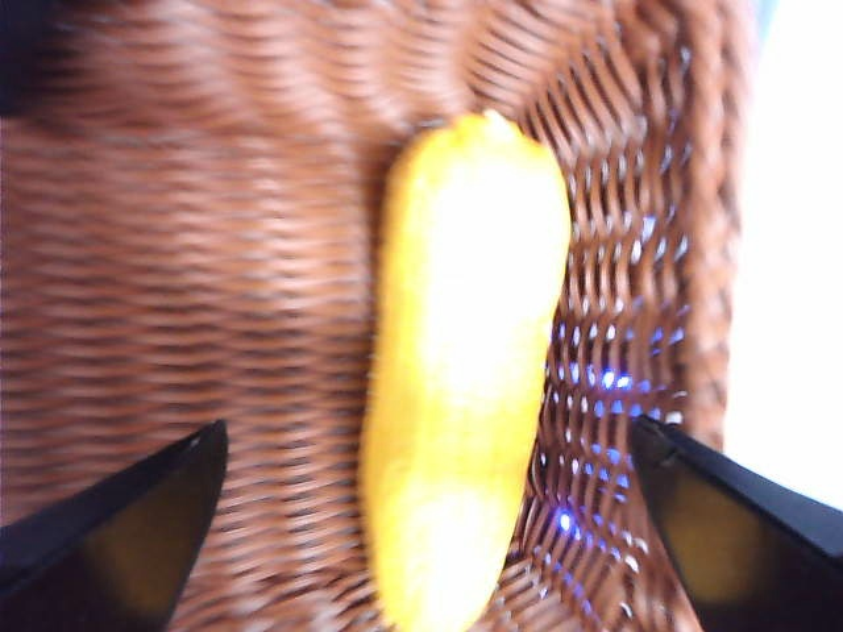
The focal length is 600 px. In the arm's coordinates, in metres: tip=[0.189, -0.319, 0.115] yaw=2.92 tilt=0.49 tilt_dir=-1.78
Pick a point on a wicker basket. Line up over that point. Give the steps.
Wicker basket: at (200, 150)
Where the gripper would land: (433, 426)
Error right in the image ≈ -0.073 m
Error up in the image ≈ 0.088 m
Image right, in the arm's axes = (cos(yaw), sin(yaw)) = (cos(2.92), sin(2.92)) = (-0.976, 0.220)
Image up, in the arm's axes = (-sin(yaw), cos(yaw)) = (-0.220, -0.976)
Move = error right × image right + error up × image up = -0.073 × (-0.976, 0.220) + 0.088 × (-0.220, -0.976) = (0.052, -0.102) m
New position = tip + move = (0.189, -0.319) + (0.052, -0.102) = (0.241, -0.421) m
Distance to move = √(0.052² + (-0.102)²) = 0.114 m
Lined up before moving (within 0.02 m)? 0.114 ≥ 0.02, so no
